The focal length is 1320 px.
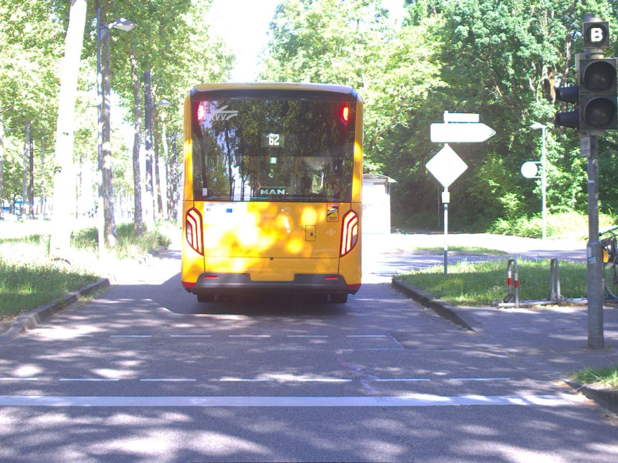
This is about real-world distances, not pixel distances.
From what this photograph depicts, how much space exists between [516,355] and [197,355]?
11.3ft

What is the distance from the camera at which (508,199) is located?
63.0m

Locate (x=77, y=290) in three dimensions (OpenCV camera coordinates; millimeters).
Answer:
(-3808, 961, 21727)

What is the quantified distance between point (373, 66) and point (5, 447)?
56.6 metres

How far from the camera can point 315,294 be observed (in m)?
18.4

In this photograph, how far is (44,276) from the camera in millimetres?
23353

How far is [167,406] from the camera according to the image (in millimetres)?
10374

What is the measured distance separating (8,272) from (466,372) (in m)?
11.2

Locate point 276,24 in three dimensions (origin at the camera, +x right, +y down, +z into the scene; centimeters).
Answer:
(-162, -1031, 6610)

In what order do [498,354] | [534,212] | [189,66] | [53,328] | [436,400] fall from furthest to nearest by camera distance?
1. [534,212]
2. [189,66]
3. [53,328]
4. [498,354]
5. [436,400]

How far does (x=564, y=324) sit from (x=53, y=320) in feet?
21.8

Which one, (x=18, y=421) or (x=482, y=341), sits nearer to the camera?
(x=18, y=421)

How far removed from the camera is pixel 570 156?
56.3 m

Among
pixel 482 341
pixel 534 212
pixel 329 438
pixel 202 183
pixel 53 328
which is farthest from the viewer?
pixel 534 212

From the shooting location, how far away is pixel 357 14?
56.5m

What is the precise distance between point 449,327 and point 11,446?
9728mm

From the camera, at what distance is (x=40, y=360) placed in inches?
531

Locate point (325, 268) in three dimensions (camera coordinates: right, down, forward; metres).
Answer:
(0.22, 0.50, 17.91)

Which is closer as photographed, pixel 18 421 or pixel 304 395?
pixel 18 421

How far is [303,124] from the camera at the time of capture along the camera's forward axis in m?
17.9

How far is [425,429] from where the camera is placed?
937 centimetres

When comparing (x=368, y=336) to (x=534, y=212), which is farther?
(x=534, y=212)

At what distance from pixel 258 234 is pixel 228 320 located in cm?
134
